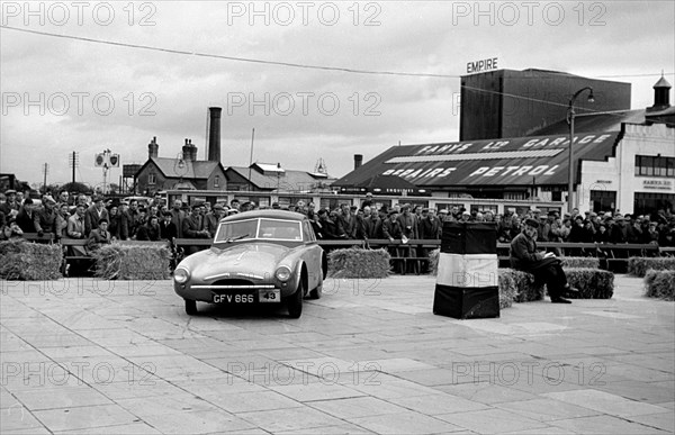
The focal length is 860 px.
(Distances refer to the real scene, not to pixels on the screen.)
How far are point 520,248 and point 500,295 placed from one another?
1.54m

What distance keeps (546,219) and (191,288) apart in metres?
16.4

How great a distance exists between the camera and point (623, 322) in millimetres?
14273

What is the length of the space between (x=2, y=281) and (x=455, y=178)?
191 ft

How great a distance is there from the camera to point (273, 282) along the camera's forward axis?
42.2ft

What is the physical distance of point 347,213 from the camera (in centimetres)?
2317

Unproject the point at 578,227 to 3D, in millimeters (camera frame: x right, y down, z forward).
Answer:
(7493, 314, 26625)

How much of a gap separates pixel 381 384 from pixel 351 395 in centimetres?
60

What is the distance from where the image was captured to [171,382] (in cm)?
845

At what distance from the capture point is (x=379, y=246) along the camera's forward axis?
76.7 feet

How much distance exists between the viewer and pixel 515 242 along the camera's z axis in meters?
16.6

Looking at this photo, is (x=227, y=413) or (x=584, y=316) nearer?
(x=227, y=413)

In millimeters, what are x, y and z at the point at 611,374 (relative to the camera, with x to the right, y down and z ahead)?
(3090, 1777, 9672)

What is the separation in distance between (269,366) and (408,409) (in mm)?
2280

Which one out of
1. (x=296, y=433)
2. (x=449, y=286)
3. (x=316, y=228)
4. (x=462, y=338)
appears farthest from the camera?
(x=316, y=228)

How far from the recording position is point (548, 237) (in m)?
26.3

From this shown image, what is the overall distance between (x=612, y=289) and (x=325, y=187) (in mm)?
55754

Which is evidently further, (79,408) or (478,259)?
(478,259)

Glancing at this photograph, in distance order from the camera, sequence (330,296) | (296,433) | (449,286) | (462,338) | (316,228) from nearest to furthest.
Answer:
(296,433), (462,338), (449,286), (330,296), (316,228)

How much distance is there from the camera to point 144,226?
2053 centimetres

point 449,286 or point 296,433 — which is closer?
point 296,433

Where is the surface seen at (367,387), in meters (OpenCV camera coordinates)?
(0.30, 1.69, 8.52)

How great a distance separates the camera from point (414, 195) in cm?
4912
